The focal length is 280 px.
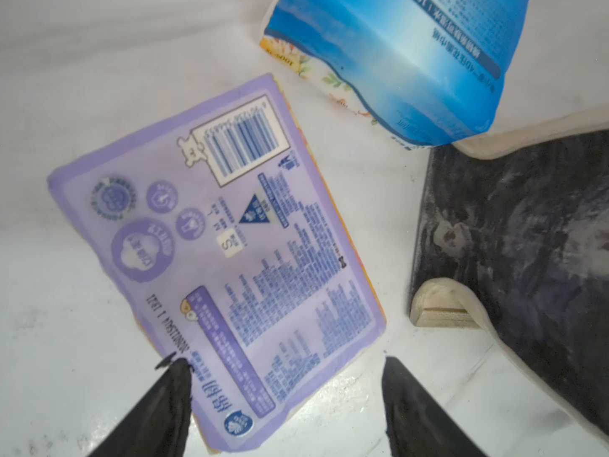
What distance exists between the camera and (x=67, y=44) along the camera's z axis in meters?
0.134

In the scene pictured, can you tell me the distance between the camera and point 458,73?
14.8 centimetres

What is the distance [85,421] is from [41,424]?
1.9 cm

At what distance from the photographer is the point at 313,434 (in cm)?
20.2

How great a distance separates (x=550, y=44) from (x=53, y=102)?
41.6 centimetres

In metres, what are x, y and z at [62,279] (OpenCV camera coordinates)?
(-0.124, 0.025, 0.140)

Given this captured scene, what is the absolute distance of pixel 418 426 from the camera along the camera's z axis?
0.075 m

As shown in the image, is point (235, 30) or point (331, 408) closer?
point (235, 30)

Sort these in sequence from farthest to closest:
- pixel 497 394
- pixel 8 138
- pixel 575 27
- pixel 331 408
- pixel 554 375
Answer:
pixel 575 27 → pixel 497 394 → pixel 331 408 → pixel 554 375 → pixel 8 138

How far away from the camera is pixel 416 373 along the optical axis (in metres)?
0.237

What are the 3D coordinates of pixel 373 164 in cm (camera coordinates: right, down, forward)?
(5.0, -4.4, 21.1)

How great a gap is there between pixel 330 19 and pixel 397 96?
56 mm

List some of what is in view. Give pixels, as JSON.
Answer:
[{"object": "lavender tissue pack", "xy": [229, 247]}]

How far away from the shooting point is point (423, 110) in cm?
16.5

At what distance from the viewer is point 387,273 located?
221 millimetres

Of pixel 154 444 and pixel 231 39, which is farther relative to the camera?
pixel 231 39

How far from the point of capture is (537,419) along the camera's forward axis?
301mm
